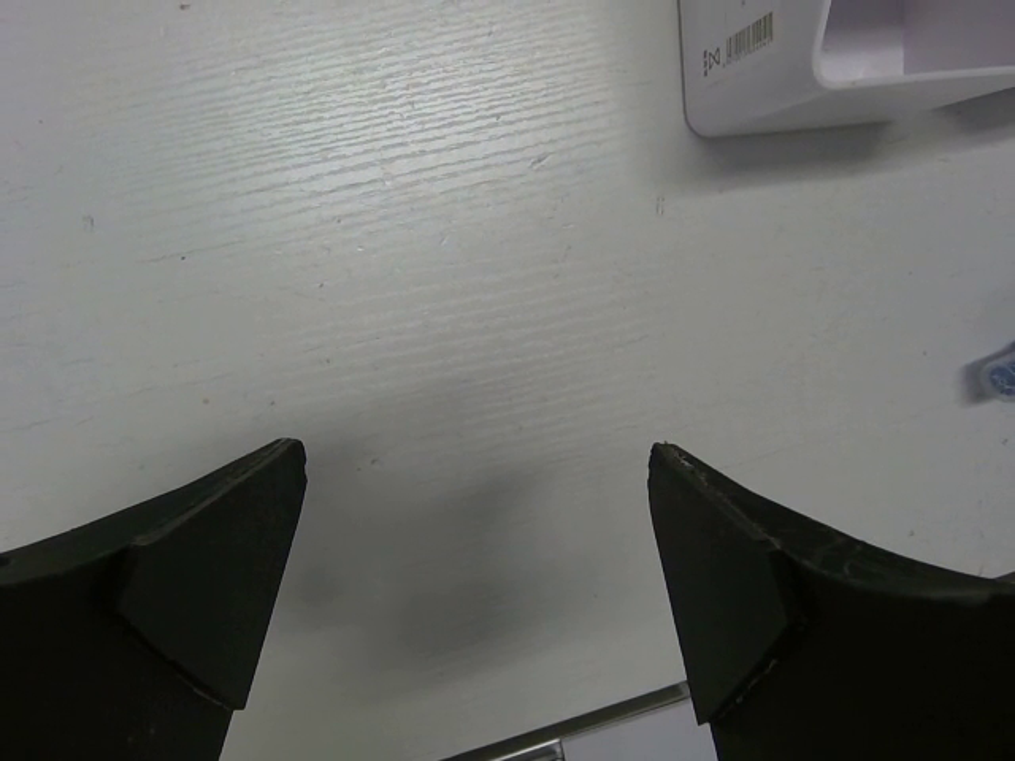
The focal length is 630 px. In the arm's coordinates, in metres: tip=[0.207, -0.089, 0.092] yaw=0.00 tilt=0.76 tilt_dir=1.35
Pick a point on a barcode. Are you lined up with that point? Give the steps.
Barcode: pixel (752, 38)
Spot straight below the gripper: (436, 399)
Error right in the image ≈ 0.087 m
Error up in the image ≈ 0.112 m
Image right, in the arm's axes = (cos(yaw), sin(yaw)) = (cos(0.00), sin(0.00)) = (1.000, 0.000)
Image up, in the arm's axes = (-sin(yaw), cos(yaw)) = (0.000, 1.000)
Move = error right · image right + error up · image up = 0.087 · (1.000, 0.000) + 0.112 · (0.000, 1.000) = (0.087, 0.112) m
Target = tip + move = (0.207, -0.089) + (0.087, 0.112) = (0.294, 0.023) m
Length of the move = √(0.087² + 0.112²) = 0.142 m
Lined up (within 0.02 m)? 0.142 ≥ 0.02, so no
